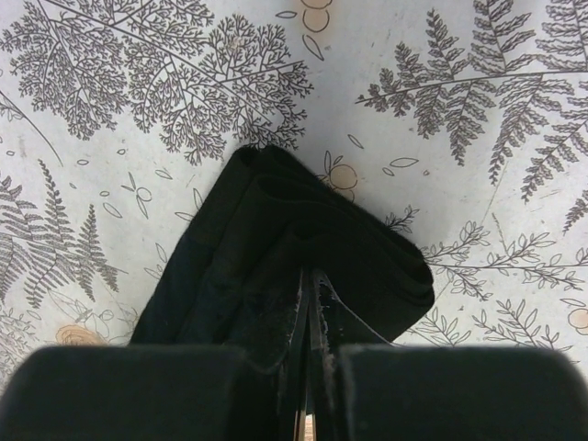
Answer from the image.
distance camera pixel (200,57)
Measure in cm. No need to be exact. 14 centimeters
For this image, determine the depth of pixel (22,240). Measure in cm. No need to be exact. 21 centimeters
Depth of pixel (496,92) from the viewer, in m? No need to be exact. 0.12 meters
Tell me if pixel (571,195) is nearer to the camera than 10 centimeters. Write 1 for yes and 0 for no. 0
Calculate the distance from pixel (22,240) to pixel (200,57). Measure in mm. 143 millimeters
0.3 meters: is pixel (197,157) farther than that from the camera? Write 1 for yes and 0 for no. 0
